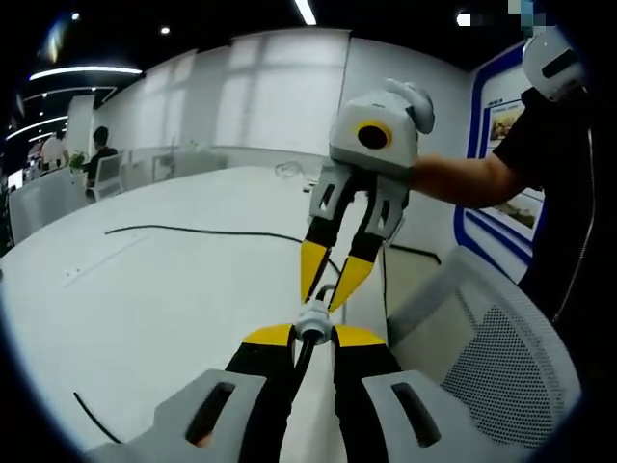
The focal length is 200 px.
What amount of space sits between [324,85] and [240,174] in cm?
149.9

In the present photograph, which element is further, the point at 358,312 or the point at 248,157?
the point at 248,157

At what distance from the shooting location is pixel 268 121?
2.159 m

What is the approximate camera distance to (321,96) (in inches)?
77.14

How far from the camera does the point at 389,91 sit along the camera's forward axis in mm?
134

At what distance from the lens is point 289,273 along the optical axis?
39.6cm

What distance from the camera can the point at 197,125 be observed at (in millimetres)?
2285

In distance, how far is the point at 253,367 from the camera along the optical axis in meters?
0.064

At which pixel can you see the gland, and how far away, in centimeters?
[314, 322], 11.3 centimeters

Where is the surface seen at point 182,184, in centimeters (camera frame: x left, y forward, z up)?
(75.7, 99.7, 28.9)

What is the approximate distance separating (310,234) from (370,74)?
2488mm

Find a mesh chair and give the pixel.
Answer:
(491,367)

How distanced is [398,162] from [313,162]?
2258 mm

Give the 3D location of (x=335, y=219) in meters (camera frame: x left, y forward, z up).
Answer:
(-0.021, 0.174, 0.013)

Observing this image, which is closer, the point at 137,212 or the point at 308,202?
the point at 137,212

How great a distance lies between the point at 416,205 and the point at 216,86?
10.061 feet

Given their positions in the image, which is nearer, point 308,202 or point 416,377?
point 416,377

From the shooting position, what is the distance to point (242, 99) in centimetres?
208.5

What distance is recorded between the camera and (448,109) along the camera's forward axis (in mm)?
1634
